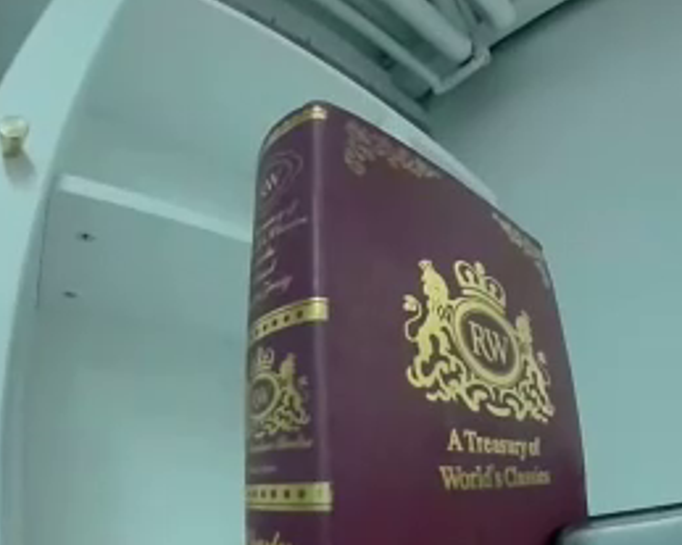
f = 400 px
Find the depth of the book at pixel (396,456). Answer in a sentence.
From the lens, the book at pixel (396,456) is about 10.3 cm away.
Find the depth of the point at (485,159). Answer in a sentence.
From the lens, the point at (485,159) is about 123.9 cm away.
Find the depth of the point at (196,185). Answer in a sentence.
From the lens, the point at (196,185) is about 61.2 cm away.
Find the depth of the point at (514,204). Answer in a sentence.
From the lens, the point at (514,204) is about 111.5 cm away.
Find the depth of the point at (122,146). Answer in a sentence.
From the lens, the point at (122,146) is about 55.3 cm away.
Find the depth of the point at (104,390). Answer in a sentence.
From the lens, the point at (104,390) is about 41.4 cm away.
